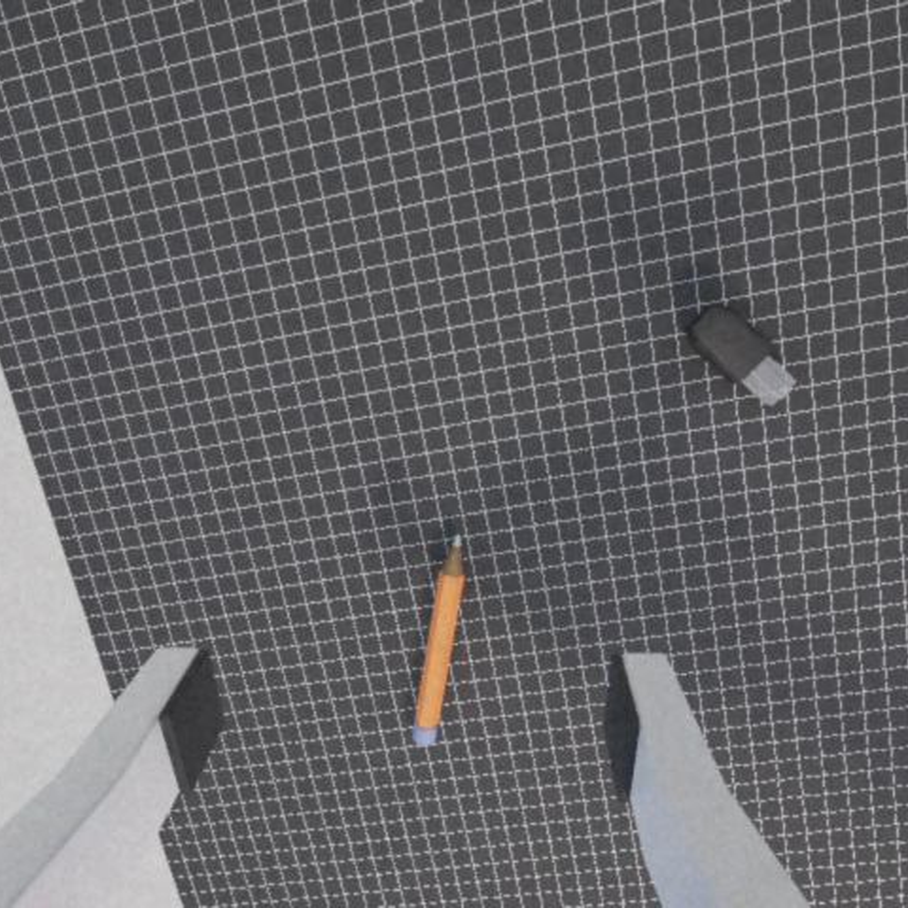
Input: How far are the tips of the gripper jaws from the pencil at (x=439, y=647) in metres? Just the number.
Output: 0.124
Input: How much approach distance remains between the fingertips and the plug at (x=738, y=352) in metres? Just the number.
Output: 0.114
Input: How far back from the lens is the spot at pixel (x=511, y=793) in metres? Just the number.
Output: 0.270
